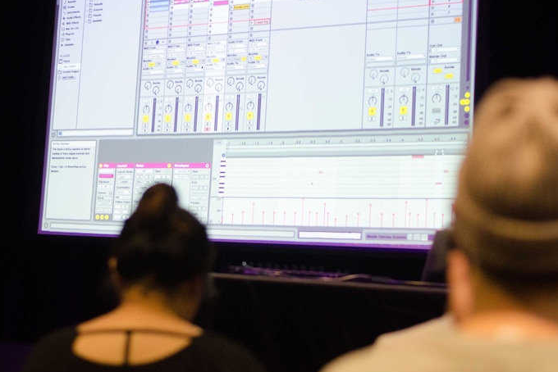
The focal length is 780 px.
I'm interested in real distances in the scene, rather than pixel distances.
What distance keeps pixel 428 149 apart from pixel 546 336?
1375mm

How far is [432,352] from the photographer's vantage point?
0.64 meters

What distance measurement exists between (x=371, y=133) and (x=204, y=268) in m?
0.90

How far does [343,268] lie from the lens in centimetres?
225

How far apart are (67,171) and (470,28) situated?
4.06 ft

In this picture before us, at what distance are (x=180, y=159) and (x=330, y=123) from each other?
455mm

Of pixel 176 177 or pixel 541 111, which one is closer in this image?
pixel 541 111

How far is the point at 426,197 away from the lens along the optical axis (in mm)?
1966

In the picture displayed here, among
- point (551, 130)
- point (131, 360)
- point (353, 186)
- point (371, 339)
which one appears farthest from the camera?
point (353, 186)

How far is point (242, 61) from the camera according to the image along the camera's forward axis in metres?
2.19

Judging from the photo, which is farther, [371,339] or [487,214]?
[371,339]

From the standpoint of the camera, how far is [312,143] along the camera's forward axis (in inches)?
81.7

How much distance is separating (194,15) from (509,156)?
1777 millimetres

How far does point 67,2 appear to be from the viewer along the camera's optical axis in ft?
8.02

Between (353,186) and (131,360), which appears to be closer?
(131,360)

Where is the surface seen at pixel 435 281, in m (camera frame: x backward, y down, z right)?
(-1.58, 0.19, 0.32)

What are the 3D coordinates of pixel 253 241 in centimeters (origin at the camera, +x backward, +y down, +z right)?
(-209, 15, -7)

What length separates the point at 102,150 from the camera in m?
2.32

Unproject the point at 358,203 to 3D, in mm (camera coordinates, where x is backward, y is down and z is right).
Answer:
(-2017, 46, 205)

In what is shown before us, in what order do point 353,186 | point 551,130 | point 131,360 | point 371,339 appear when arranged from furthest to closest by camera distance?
point 353,186, point 371,339, point 131,360, point 551,130

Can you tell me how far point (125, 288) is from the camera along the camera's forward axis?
1.20 m

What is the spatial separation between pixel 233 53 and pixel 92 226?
66cm

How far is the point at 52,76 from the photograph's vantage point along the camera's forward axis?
2.40 metres
